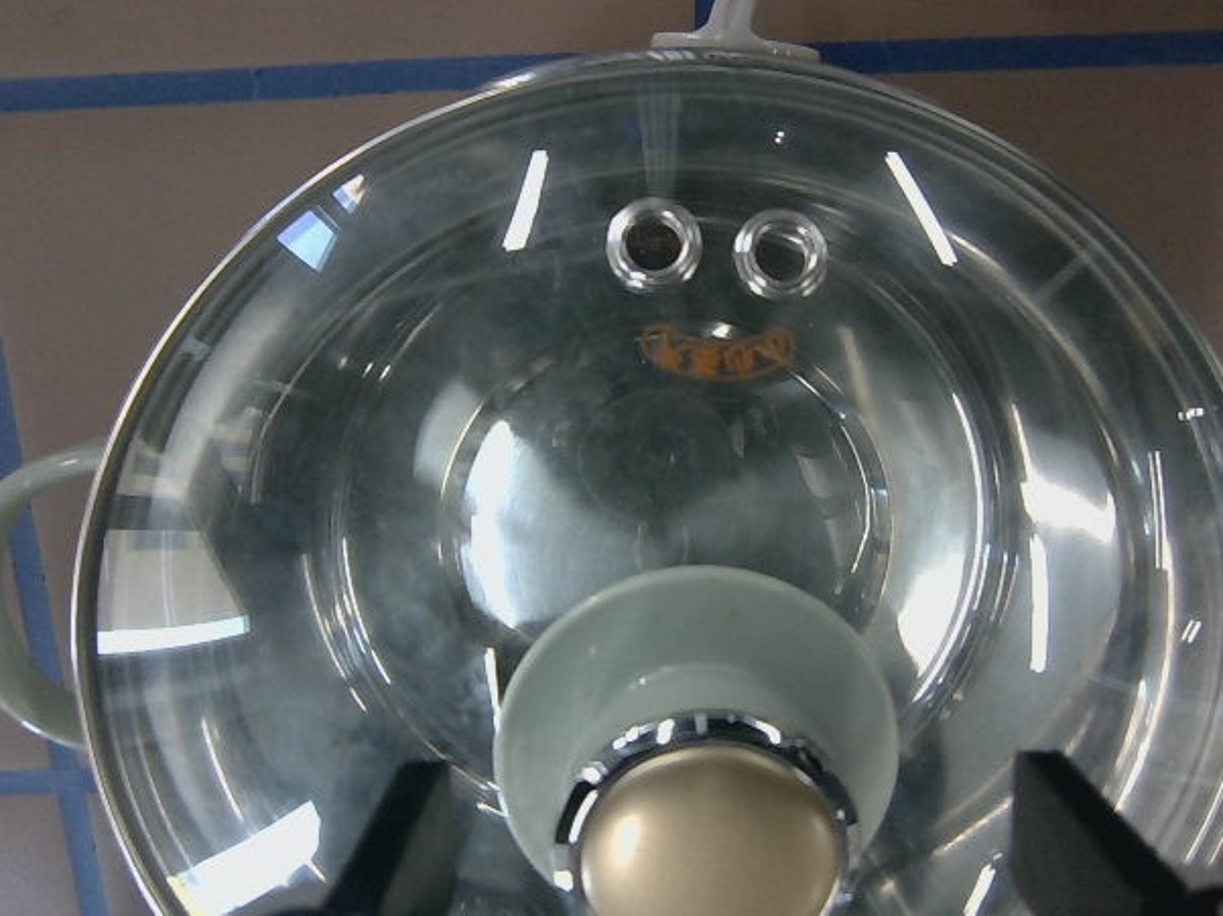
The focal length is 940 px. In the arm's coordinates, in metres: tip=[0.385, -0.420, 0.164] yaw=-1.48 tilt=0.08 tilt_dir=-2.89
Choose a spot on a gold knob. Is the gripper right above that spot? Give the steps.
Gold knob: at (712, 829)
Going straight down, the gripper lands at: (726, 775)
Offset right in the image ≈ -0.005 m
Offset up in the image ≈ 0.009 m (as if seen from straight overhead; perspective puts the point's pixel below the landing spot)
Image right, in the arm's axes = (cos(yaw), sin(yaw)) = (cos(-1.48), sin(-1.48)) = (0.091, -0.996)
Image up, in the arm's axes = (-sin(yaw), cos(yaw)) = (0.996, 0.091)
Move = offset right × image right + offset up × image up = -0.005 × (0.091, -0.996) + 0.009 × (0.996, 0.091) = (0.009, 0.006) m
Target = tip + move = (0.385, -0.420) + (0.009, 0.006) = (0.394, -0.414) m
Length of the move = √(0.009² + 0.006²) = 0.011 m
Lined up (within 0.02 m)? 0.011 < 0.02, so yes
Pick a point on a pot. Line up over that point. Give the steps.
Pot: at (687, 386)
Going straight down, the gripper lands at: (726, 775)
Offset right in the image ≈ -0.002 m
Offset up in the image ≈ 0.054 m
Image right, in the arm's axes = (cos(yaw), sin(yaw)) = (cos(-1.48), sin(-1.48)) = (0.091, -0.996)
Image up, in the arm's axes = (-sin(yaw), cos(yaw)) = (0.996, 0.091)
Move = offset right × image right + offset up × image up = -0.002 × (0.091, -0.996) + 0.054 × (0.996, 0.091) = (0.054, 0.007) m
Target = tip + move = (0.385, -0.420) + (0.054, 0.007) = (0.439, -0.413) m
Length of the move = √(0.054² + 0.007²) = 0.054 m
Lined up to begin with (within 0.02 m)? 0.054 ≥ 0.02, so no
